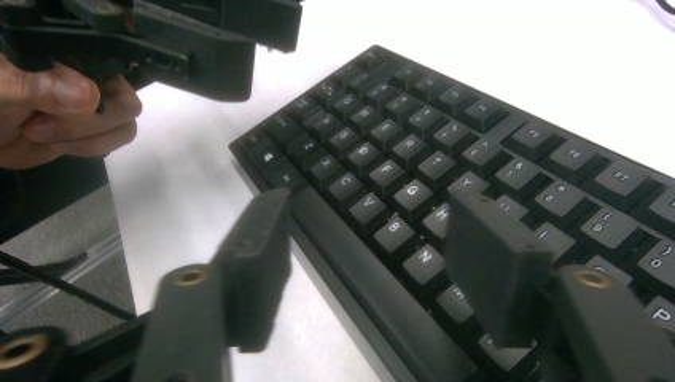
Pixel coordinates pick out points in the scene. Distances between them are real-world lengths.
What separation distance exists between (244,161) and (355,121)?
0.073m

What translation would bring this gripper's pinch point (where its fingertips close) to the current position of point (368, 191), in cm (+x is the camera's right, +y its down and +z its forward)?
(0.6, -0.6, 5.5)

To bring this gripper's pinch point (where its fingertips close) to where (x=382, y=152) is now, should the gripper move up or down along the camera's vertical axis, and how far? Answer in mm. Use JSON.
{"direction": "up", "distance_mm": 27}

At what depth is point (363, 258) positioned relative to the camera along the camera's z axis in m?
0.147

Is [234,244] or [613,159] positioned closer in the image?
[234,244]

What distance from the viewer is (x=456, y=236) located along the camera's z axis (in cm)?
8.9

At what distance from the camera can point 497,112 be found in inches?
6.76

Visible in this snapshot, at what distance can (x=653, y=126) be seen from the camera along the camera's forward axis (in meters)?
0.169

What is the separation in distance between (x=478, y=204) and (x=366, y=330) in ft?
0.242

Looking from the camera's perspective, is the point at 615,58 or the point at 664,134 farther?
the point at 615,58

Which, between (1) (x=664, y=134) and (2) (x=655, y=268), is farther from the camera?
(1) (x=664, y=134)

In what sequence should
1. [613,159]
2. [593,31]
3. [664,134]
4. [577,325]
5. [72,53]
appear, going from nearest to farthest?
1. [577,325]
2. [72,53]
3. [613,159]
4. [664,134]
5. [593,31]

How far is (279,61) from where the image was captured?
0.309m

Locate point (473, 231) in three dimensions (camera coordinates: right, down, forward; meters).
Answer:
(0.032, 0.010, 0.081)

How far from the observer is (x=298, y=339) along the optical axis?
0.151m

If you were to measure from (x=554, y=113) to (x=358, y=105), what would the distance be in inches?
4.29

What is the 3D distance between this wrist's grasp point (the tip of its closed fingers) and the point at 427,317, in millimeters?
47

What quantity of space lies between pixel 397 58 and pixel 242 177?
0.424 ft

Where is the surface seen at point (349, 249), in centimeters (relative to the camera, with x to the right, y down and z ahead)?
(0.5, 2.5, 15.2)

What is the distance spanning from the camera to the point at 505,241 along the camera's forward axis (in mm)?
70

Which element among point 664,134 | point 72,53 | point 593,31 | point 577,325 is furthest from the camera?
point 593,31

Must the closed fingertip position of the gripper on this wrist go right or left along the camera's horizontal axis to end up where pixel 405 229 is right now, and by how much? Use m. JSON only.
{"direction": "right", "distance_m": 0.020}

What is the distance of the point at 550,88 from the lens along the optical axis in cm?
20.3

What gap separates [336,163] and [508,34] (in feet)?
0.554

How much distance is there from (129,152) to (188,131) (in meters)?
0.053

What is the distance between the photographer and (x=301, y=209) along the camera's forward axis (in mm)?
173

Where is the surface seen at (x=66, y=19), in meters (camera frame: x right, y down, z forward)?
(-0.093, -0.059, 0.118)
